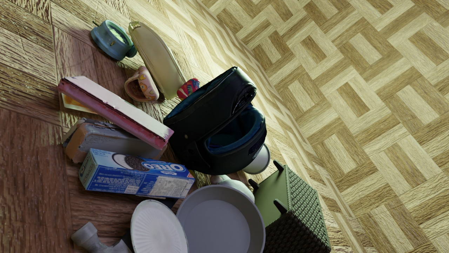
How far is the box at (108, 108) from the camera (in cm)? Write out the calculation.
Edges: (62, 77), (168, 140)
Real span across the view ≈ 25.2 cm
Apparent span = sqrt((168 - 62)^2 + (140 - 77)^2) = 123 px
Focal length ≈ 320 px
Depth = focal length * real span / apparent span = 320 * 25.2 / 123 = 65.6 cm
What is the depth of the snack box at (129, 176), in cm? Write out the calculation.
Edges: (80, 167), (190, 187)
Real span across the view ≈ 22.2 cm
Apparent span = sqrt((190 - 80)^2 + (187 - 167)^2) = 112 px
Depth = focal length * real span / apparent span = 320 * 22.2 / 112 = 63.4 cm
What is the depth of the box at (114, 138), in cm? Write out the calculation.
Edges: (65, 149), (166, 145)
Real span across the view ≈ 20.8 cm
Apparent span = sqrt((166 - 65)^2 + (149 - 145)^2) = 101 px
Depth = focal length * real span / apparent span = 320 * 20.8 / 101 = 65.9 cm
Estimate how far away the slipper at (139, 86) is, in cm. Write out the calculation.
Edges: (139, 67), (155, 100)
Real span across the view ≈ 10.2 cm
Apparent span = sqrt((155 - 139)^2 + (100 - 67)^2) = 37 px
Depth = focal length * real span / apparent span = 320 * 10.2 / 37 = 88.2 cm
